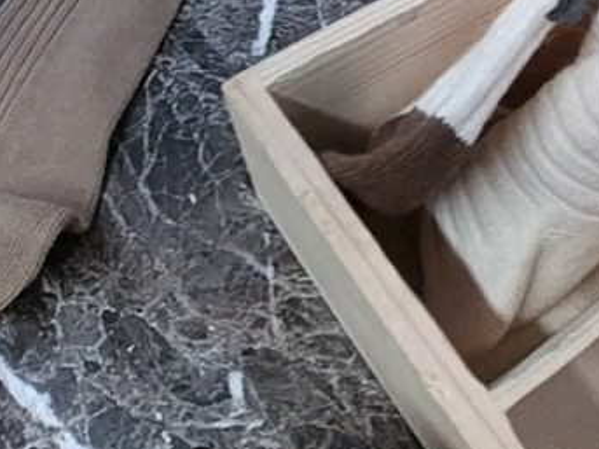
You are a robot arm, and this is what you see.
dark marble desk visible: yes
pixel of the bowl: bowl not found
